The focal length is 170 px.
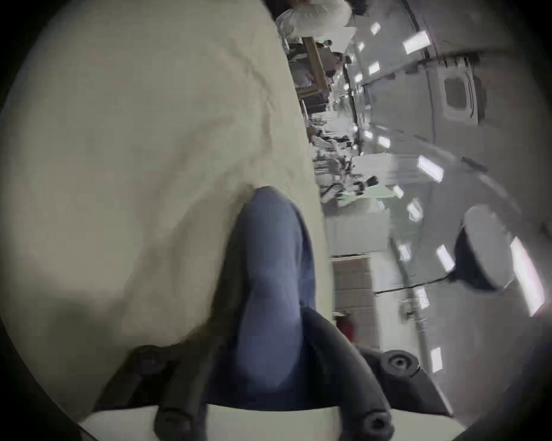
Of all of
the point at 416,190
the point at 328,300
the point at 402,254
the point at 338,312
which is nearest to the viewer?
the point at 328,300

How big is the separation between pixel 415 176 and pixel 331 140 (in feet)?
13.702

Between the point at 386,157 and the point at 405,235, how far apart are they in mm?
4575

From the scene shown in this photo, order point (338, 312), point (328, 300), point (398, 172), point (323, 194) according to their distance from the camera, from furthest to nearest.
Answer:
point (398, 172)
point (323, 194)
point (338, 312)
point (328, 300)

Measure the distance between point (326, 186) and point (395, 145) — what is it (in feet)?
15.622

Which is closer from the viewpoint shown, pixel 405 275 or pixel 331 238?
pixel 331 238

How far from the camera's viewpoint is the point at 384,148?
19.034 feet

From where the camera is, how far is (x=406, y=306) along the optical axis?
17.140 feet

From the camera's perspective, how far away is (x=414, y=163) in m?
4.567

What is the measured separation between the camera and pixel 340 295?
116.2 cm

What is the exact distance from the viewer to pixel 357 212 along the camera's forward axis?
3295 mm

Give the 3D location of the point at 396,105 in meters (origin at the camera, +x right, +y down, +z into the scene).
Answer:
(5.144, -4.969, 4.901)

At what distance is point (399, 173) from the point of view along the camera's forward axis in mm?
4938

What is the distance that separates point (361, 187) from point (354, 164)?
1.497 ft

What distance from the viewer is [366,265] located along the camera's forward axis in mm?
1318

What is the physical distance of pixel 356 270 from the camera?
1308 mm

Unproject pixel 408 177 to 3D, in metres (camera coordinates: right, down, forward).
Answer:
(4.899, -1.606, 4.871)

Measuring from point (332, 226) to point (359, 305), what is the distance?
2471 millimetres

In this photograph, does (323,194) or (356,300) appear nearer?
(356,300)

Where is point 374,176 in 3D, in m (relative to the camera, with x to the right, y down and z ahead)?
(1.913, -0.858, 2.861)

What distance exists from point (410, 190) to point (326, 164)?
5.292 meters

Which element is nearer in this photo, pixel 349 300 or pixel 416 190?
pixel 349 300

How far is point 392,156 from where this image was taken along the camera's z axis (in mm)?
4850
